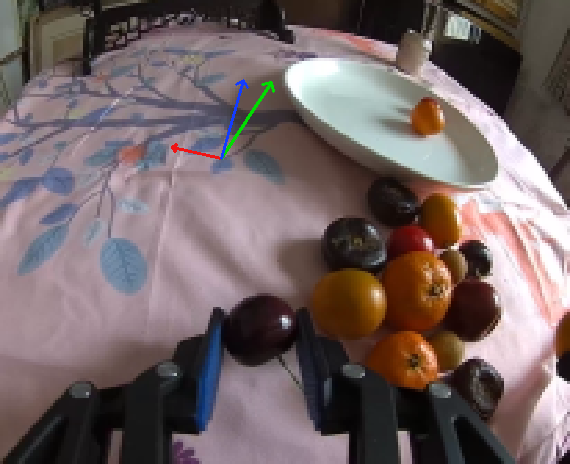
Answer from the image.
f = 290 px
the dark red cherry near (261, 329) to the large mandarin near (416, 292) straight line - 8 cm
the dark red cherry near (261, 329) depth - 10 cm
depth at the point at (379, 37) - 102 cm
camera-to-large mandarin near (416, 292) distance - 14 cm
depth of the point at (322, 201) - 21 cm
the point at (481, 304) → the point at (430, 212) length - 8 cm
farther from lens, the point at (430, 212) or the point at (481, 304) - the point at (430, 212)
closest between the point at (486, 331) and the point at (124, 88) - the point at (486, 331)
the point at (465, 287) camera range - 15 cm
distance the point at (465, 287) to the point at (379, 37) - 128 cm
